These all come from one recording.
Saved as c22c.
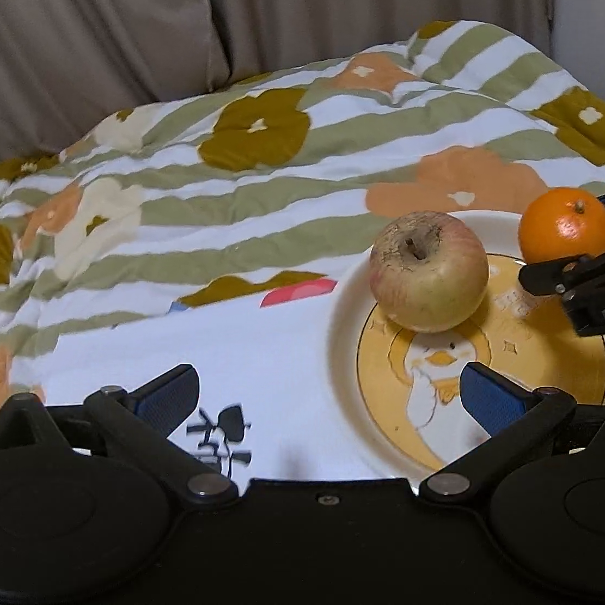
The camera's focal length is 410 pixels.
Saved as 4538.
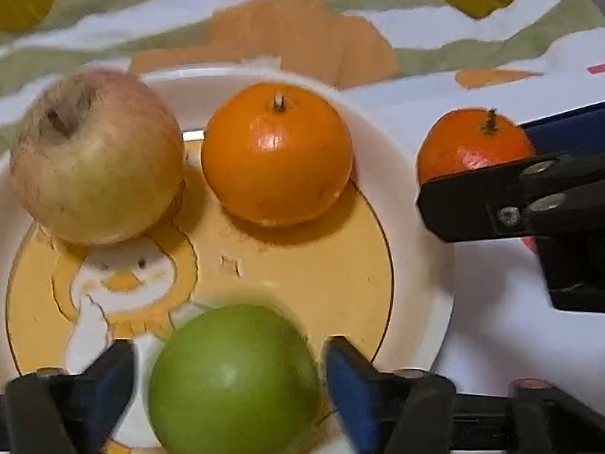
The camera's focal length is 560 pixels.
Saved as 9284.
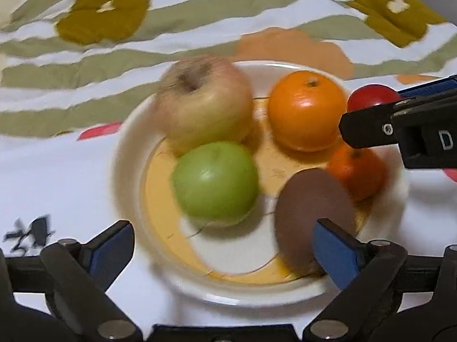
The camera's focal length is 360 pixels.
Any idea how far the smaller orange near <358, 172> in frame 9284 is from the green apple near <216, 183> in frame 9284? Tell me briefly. Roughly 90 mm in a straight line.
